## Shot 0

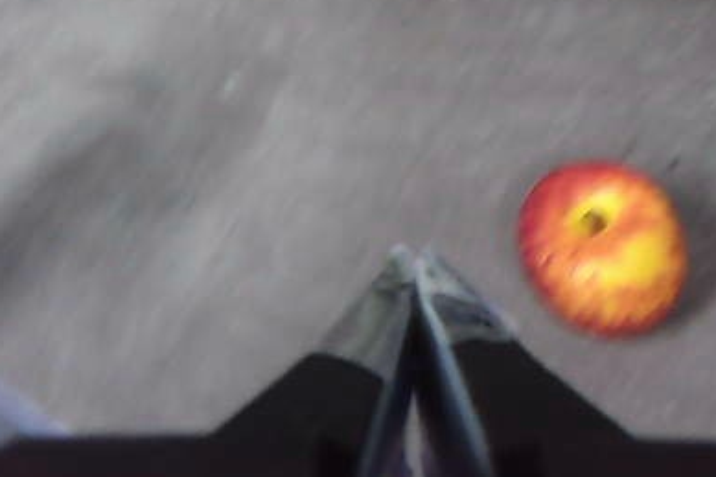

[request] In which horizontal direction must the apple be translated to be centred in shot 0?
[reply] left
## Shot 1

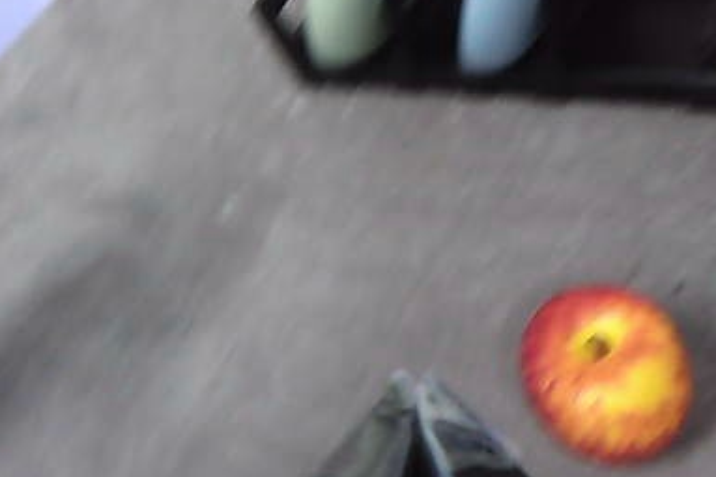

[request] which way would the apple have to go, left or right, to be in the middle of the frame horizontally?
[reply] left
